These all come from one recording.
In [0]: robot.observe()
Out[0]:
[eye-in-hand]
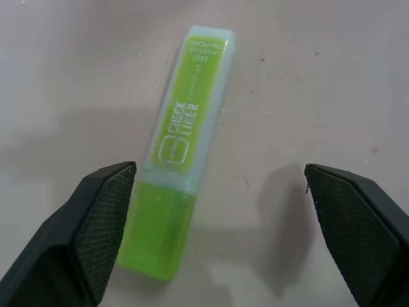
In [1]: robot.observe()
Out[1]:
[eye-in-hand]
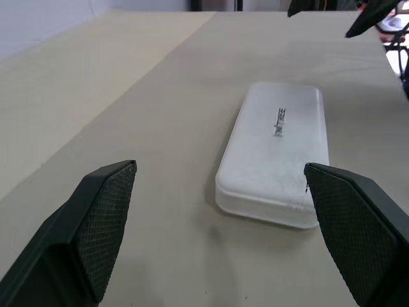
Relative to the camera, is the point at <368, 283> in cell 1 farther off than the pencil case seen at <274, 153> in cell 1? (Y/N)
N
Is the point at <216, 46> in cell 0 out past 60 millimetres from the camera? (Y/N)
Y
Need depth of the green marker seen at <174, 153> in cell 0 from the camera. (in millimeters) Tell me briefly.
Roughly 107 millimetres from the viewpoint.
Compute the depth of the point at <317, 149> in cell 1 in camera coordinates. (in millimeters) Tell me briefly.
The camera is 212 millimetres from the point at <317, 149> in cell 1.
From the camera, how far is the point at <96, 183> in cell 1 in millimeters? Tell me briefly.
72 millimetres from the camera.
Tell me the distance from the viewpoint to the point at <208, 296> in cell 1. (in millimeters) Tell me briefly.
The point at <208, 296> in cell 1 sits about 165 millimetres away.
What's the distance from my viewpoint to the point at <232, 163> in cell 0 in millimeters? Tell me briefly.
About 117 millimetres from the camera.
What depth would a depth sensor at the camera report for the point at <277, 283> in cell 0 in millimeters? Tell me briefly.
Close to 103 millimetres.
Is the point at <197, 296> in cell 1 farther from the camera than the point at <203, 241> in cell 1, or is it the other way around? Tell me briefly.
That's the point at <203, 241> in cell 1.
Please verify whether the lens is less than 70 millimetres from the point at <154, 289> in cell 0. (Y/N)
N
